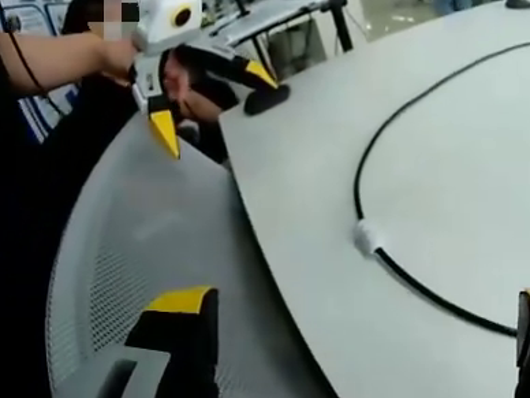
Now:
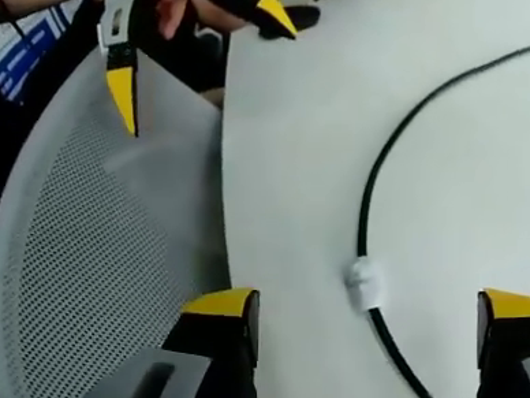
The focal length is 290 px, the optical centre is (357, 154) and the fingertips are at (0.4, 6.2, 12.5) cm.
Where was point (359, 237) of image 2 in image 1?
[356, 210]
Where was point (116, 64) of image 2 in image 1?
[157, 109]
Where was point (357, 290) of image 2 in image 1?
[364, 243]
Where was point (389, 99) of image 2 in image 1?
[356, 131]
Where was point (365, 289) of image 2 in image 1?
[369, 239]
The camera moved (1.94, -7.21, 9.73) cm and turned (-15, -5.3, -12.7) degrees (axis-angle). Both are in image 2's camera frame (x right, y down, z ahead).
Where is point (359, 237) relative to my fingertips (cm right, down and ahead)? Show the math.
Same point in image 1: (356, 210)
Lens distortion: small
Without the rotation = (356, 210) rotated by (15, 5.3, 12.7) degrees = (379, 135)
Parallax in y = 135 - 237 = -102 px
Pixels from centre = 135 - 154 = -19 px
Depth = (focal length × move down - pixels from centre × move ahead) / parallax = (290 × (-7.21) - (-19) × 9.73) / (-102) = (-2090.9 - (-184.87)) / (-102) = -1906.03 / (-102) = 18.7 cm
Right of the camera ≈ 0.2 cm
Down from the camera ≈ 5.5 cm
Offset = (right, down, depth) - fingertips = (0.2, 5.5, 18.7) - (0.4, 6.2, 12.5) = (-0.2, -0.7, 6.2) cm
Between the fingers? no
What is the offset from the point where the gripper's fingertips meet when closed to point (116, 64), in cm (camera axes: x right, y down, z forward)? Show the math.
Same point in image 1: (157, 109)
Lens distortion: too large to triangulate
Depth ≈ 14.1 cm
Right of the camera ≈ -16.7 cm
Down from the camera ≈ -6.2 cm
Offset = (right, down, depth) - fingertips = (-16.7, -6.2, 14.1) - (0.4, 6.2, 12.5) = (-17.1, -12.4, 1.6) cm
Between the fingers? no
